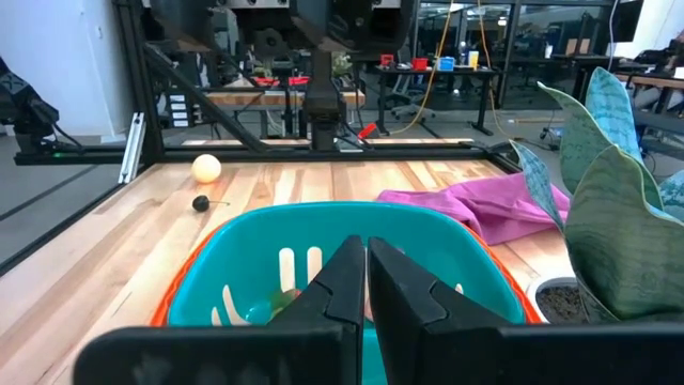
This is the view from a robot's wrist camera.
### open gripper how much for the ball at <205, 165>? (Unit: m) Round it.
0.05

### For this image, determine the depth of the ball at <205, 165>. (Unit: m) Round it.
0.63

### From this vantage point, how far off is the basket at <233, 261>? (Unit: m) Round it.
0.30

